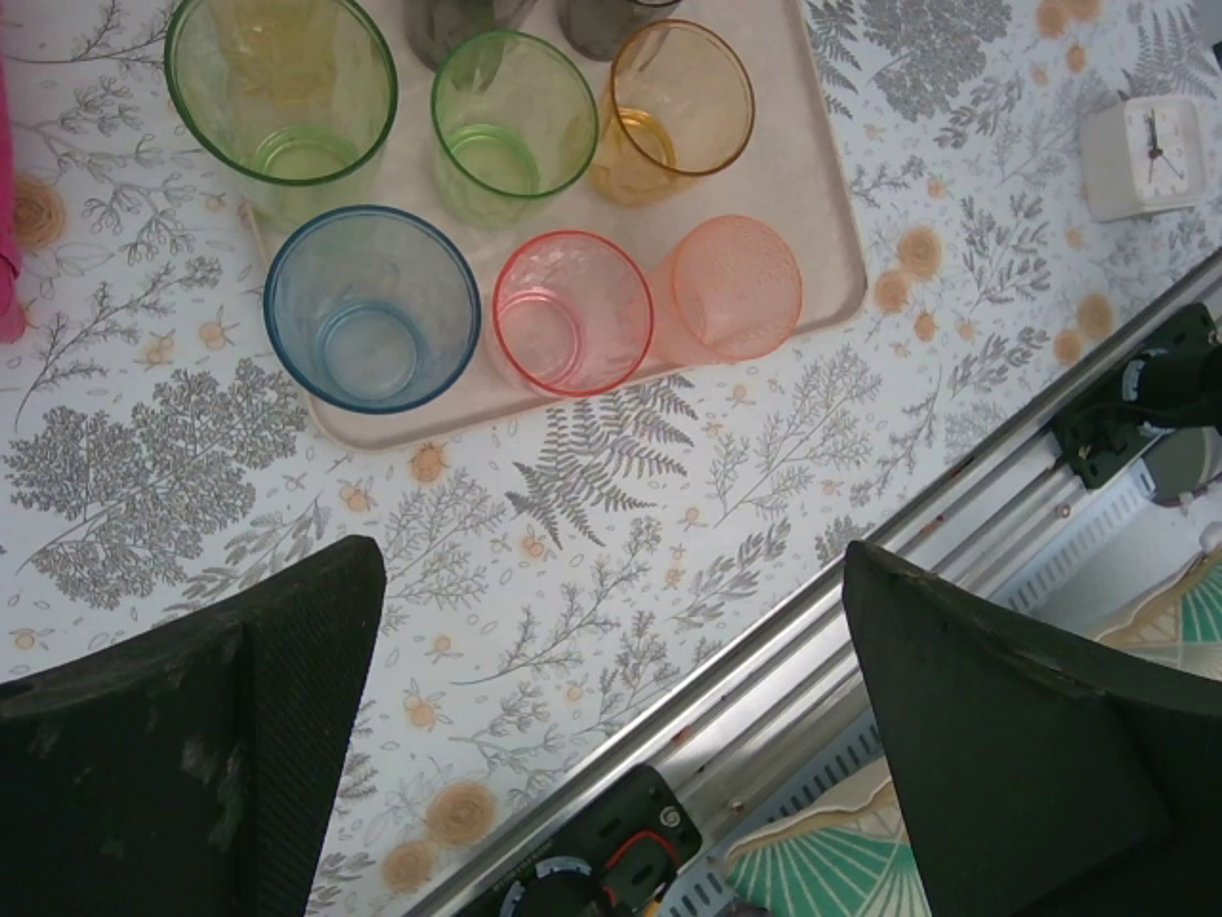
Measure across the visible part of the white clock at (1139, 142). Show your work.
Real size ≈ 8.8 cm
Edge pixels: (1132, 99), (1151, 210)
Size in pixels = sqrt((1151 - 1132)^2 + (210 - 99)^2) = 113 px
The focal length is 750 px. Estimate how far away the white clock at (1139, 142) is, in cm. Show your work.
Depth = focal length * real size / size in pixels = 750 * 8.8 / 113 = 58.4 cm
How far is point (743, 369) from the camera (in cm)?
50.7
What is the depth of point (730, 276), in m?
0.413
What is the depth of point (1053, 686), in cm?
7.8
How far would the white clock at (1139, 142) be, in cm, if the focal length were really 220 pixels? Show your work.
Depth = focal length * real size / size in pixels = 220 * 8.8 / 113 = 17.1 cm
